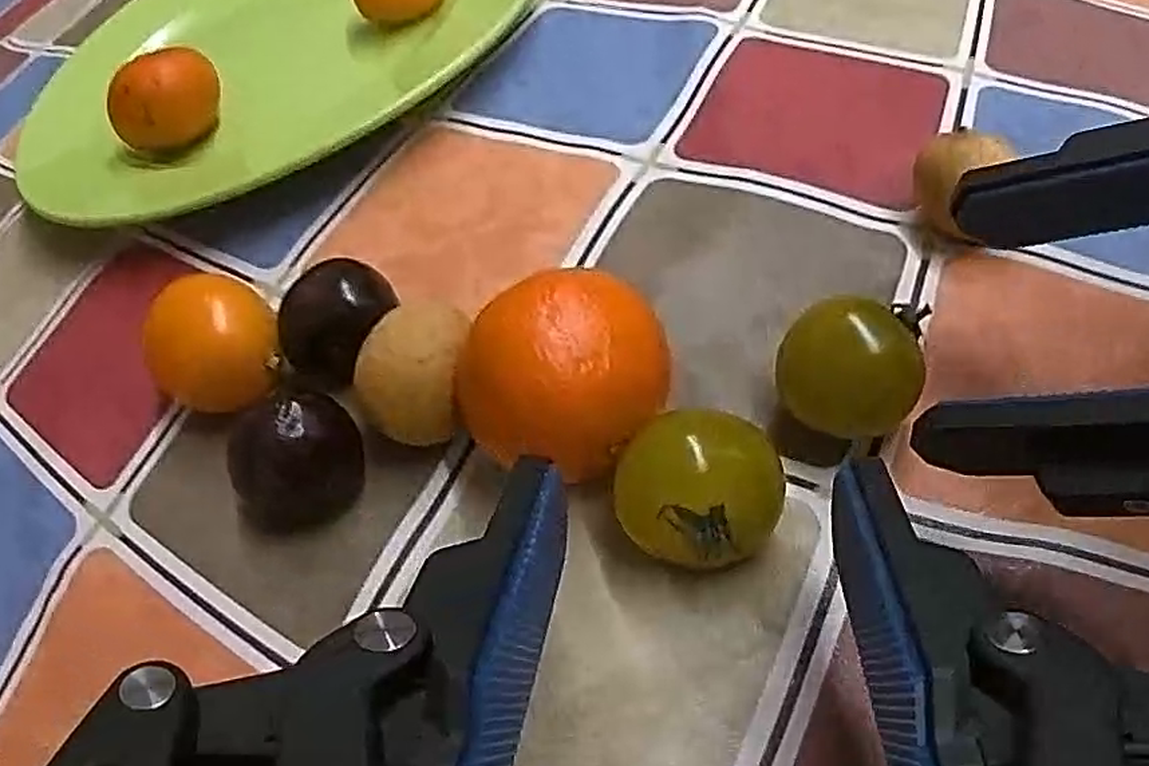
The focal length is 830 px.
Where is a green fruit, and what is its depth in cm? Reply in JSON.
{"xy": [695, 492], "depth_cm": 12.8}
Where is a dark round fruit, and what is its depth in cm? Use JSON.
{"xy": [331, 310], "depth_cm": 16.2}
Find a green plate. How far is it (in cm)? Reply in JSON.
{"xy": [308, 74], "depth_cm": 26.3}
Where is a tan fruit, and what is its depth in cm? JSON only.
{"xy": [406, 364], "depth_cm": 15.0}
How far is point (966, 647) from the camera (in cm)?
7.6
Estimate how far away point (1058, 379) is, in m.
0.163
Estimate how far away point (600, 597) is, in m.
0.138
